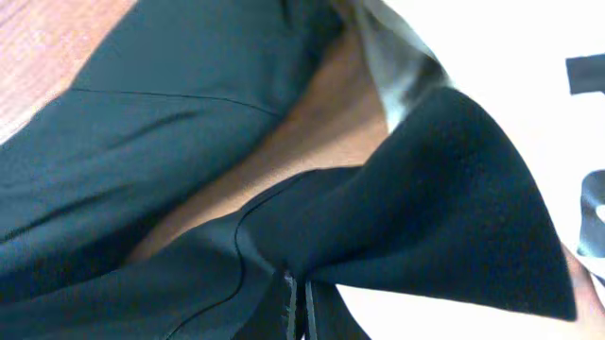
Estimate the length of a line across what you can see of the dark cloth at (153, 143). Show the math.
True size ≈ 13.4 cm
Opposite edges: (80, 72), (199, 187)
Apparent size = √((199 − 80)² + (187 − 72)²) = 165 px
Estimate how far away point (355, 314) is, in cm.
22.0
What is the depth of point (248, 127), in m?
0.22
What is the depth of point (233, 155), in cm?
22.1
